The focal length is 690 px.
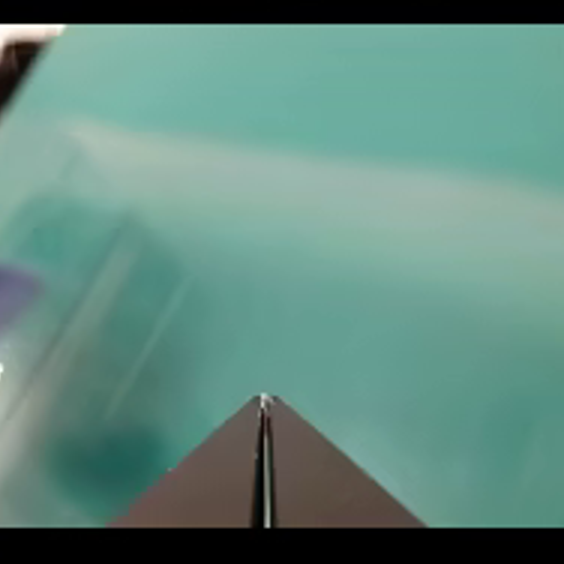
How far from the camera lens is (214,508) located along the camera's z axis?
0.11m

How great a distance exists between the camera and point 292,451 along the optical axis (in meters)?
0.14

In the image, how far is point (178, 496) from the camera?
0.11 metres

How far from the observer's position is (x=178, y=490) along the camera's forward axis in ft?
0.37

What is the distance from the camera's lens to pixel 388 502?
4.59 inches

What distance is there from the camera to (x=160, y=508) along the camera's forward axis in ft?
0.34

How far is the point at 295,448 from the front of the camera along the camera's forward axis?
137mm

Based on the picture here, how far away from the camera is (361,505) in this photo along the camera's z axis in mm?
113
